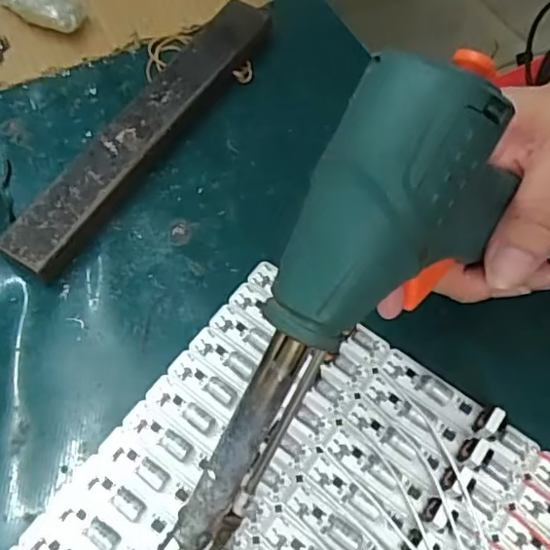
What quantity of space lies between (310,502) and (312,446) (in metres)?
0.023

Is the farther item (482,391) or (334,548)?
(482,391)

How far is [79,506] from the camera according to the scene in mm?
235

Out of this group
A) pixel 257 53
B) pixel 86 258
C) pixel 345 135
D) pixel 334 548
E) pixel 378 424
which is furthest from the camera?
pixel 257 53

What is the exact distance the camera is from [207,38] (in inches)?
13.28

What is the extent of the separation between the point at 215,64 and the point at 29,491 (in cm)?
24.4

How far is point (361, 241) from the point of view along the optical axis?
0.164 metres

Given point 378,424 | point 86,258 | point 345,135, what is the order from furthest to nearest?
point 86,258 → point 378,424 → point 345,135

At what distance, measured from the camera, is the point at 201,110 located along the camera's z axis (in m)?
0.335

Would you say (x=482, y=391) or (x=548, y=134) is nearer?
(x=548, y=134)

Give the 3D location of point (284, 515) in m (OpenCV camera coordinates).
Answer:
(0.004, 0.099, 0.238)

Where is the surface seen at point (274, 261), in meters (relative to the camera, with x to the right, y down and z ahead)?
(-0.001, -0.007, 0.293)

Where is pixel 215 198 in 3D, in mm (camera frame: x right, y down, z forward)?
(-32, -41, 310)

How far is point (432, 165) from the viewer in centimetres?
15.9

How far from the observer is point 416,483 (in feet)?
0.809

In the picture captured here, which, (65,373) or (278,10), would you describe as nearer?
(65,373)

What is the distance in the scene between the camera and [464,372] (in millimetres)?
271

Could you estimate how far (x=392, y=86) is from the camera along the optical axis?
0.531 ft

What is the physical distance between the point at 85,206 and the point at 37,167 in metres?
0.052

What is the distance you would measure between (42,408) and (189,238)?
0.108m

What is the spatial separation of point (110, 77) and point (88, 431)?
0.695ft

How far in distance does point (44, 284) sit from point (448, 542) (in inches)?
8.47

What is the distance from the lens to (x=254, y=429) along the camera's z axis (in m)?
0.185
